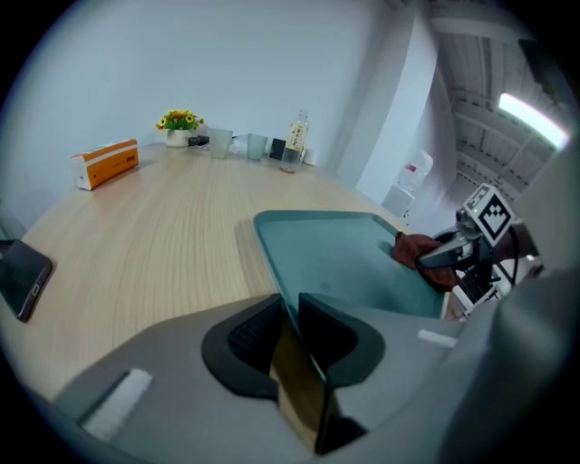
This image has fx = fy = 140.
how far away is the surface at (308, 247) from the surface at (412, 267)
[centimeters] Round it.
About 21 cm

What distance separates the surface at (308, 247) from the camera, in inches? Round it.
About 7 in

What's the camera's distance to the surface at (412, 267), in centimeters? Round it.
About 20 cm

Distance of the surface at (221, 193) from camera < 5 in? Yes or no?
No

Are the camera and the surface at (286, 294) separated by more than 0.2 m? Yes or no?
No

